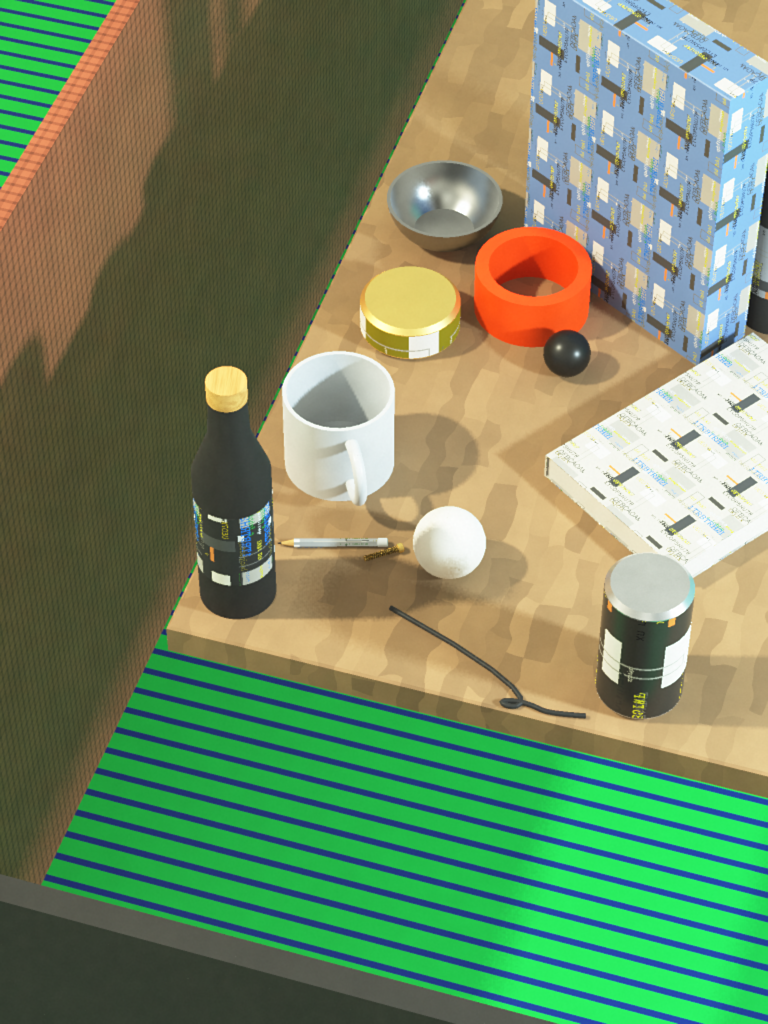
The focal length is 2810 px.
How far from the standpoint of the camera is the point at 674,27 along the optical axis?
220.8 cm

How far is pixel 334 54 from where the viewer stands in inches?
126.72

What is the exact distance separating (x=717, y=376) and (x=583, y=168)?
206mm

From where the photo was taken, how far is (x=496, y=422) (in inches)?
91.25

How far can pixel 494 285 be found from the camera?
2359 mm

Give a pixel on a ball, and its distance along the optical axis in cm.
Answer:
[449,542], 216.2 cm

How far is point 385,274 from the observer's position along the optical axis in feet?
7.83

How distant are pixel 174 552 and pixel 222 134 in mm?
468

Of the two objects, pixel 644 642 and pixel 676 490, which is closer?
pixel 644 642

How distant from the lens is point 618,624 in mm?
2037

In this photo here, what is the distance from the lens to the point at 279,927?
280.5 centimetres

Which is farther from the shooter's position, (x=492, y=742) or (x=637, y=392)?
(x=492, y=742)

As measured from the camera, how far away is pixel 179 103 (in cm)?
270.1

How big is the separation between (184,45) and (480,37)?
0.925ft

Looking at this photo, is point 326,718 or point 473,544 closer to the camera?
point 473,544

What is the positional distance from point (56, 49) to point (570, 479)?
5.606ft

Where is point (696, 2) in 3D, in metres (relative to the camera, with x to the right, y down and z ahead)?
(0.300, -0.489, 2.696)

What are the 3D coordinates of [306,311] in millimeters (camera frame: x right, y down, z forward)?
(-93, -240, 3362)
